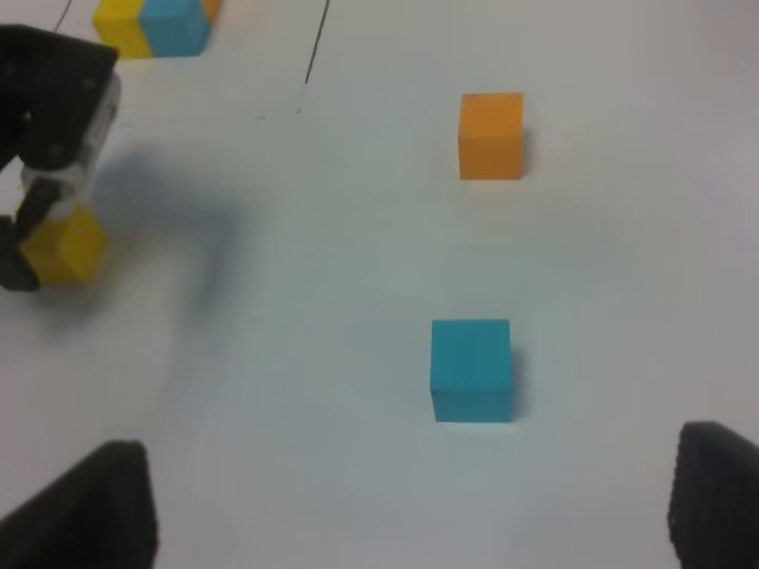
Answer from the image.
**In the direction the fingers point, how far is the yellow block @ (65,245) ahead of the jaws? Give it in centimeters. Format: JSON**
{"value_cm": 32.5}

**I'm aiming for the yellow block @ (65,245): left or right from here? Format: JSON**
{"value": "left"}

